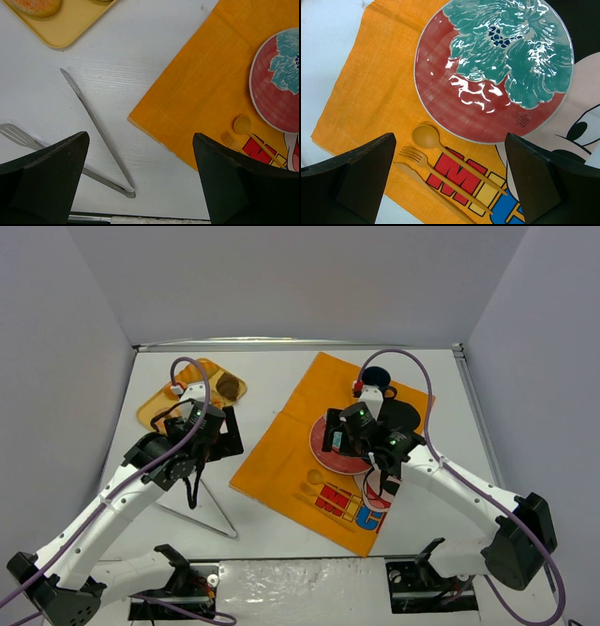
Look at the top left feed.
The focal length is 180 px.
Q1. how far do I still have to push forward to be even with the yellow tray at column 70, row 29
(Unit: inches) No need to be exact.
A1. about 10 in

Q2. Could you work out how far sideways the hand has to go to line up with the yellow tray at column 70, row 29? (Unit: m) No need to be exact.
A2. 0.14 m left

